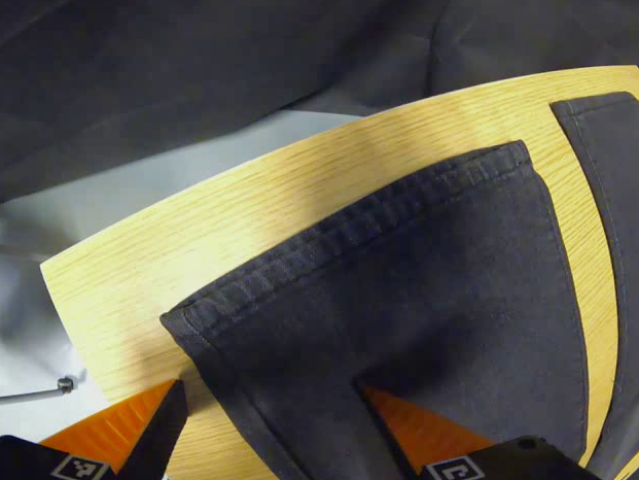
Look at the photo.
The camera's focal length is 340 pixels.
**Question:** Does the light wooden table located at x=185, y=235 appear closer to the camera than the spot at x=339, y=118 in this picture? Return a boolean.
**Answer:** True

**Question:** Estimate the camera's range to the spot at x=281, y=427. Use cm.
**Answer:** 13 centimeters.

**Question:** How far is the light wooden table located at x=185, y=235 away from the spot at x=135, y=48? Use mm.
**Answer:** 491 millimeters.

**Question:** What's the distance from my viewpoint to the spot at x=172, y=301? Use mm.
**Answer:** 137 millimeters.

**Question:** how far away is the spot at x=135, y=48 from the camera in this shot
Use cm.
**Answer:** 39 centimeters.

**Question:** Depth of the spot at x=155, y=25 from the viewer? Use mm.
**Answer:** 352 millimeters.

